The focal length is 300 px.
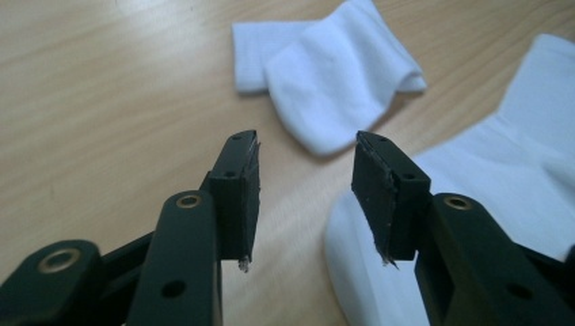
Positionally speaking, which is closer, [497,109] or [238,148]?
[238,148]

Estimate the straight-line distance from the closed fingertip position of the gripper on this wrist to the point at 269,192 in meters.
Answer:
0.066

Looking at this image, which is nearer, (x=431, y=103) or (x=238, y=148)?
(x=238, y=148)

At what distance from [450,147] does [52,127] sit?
0.837 feet

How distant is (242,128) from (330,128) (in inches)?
2.21

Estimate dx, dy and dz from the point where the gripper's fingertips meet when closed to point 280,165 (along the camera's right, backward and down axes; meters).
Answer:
(-0.009, -0.070, 0.006)

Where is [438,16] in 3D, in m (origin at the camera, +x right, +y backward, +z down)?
(0.129, -0.250, -0.125)

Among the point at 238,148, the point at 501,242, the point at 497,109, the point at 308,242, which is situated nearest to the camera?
the point at 501,242

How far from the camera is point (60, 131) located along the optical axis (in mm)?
186

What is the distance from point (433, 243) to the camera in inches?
2.91

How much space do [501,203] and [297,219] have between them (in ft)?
0.387

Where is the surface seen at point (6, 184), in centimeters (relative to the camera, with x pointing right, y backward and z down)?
(-16.1, -16.8, 1.2)

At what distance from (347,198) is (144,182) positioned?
0.385 ft

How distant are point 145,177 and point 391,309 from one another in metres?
0.150

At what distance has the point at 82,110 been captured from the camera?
19.4 centimetres

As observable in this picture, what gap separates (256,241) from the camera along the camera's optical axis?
0.155 metres

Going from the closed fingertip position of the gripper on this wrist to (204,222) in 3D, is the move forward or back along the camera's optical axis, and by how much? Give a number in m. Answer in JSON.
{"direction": "back", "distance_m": 0.040}

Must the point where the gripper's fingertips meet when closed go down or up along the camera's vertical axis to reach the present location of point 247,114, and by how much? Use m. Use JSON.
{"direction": "up", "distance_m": 0.027}

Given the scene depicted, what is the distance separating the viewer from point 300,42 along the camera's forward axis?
20.6 cm

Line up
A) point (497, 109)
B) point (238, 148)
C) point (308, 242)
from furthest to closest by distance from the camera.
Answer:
point (497, 109) → point (308, 242) → point (238, 148)

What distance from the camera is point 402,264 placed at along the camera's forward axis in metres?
0.150

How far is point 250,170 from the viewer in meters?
0.090

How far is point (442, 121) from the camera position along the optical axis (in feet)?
0.641

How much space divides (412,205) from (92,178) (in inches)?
6.83

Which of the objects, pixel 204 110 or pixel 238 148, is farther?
pixel 204 110

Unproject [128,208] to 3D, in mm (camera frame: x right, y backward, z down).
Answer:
(-88, -162, 25)

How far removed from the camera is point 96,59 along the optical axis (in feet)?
0.714
